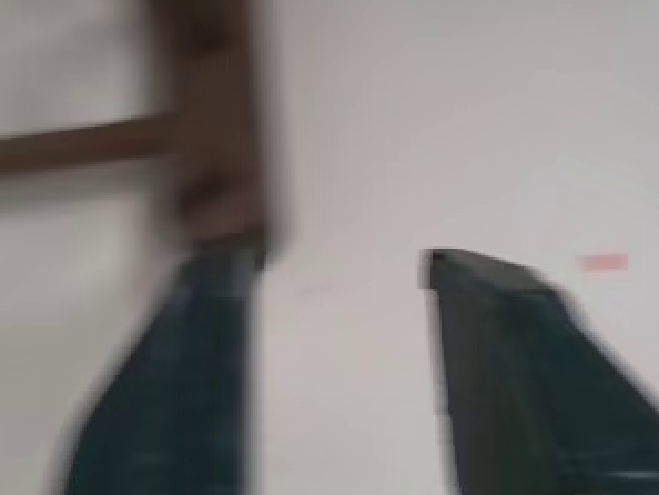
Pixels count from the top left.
Identify whichever of the spot at pixel 200,112 and the spot at pixel 558,402 lies farther from the camera. Tell me briefly.
=> Probably the spot at pixel 200,112.
Estimate the true distance between the spot at pixel 200,112 and the spot at pixel 447,21. Tell me briefly.
=> Around 61 millimetres, point to point.
Work out how far the spot at pixel 9,367 is from the spot at pixel 69,203. Tell me briefly.
=> Approximately 37 millimetres.
